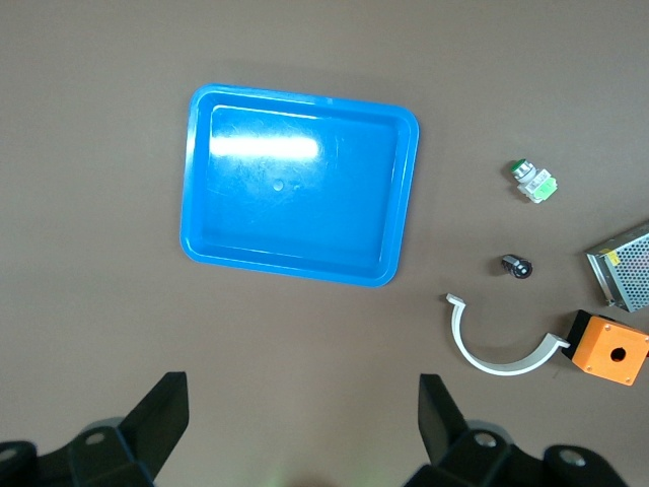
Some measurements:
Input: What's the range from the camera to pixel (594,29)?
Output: approximately 54.2 centimetres
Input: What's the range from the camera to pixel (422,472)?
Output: approximately 8.6 centimetres
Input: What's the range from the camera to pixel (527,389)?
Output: approximately 63.5 centimetres
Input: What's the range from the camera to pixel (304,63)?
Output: approximately 57.2 centimetres
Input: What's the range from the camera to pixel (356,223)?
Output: approximately 60.7 centimetres
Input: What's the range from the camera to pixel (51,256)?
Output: approximately 64.5 centimetres
